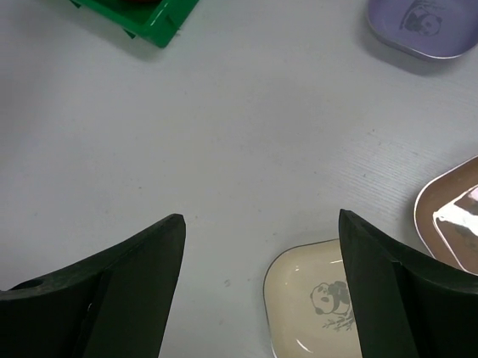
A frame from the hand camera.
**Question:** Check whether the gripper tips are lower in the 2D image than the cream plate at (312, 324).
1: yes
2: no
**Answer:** 2

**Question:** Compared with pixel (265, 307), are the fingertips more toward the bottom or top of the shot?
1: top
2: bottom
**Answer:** 1

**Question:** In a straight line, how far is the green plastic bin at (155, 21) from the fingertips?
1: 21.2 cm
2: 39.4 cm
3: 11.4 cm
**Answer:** 2

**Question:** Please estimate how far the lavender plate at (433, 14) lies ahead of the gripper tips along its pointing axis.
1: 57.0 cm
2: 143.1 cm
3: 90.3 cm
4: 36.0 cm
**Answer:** 4

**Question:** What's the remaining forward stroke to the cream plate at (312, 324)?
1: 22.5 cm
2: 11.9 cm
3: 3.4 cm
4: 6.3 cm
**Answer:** 3

